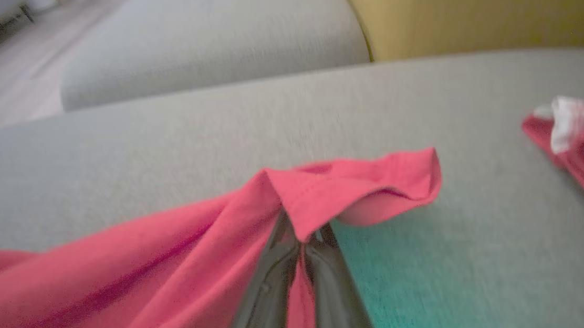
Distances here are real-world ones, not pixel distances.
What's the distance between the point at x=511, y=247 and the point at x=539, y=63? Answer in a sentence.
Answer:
It's about 23.4 cm.
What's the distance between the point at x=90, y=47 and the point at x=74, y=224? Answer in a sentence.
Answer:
It's about 46.5 cm.
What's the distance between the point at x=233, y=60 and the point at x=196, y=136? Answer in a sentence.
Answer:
It's about 24.5 cm.
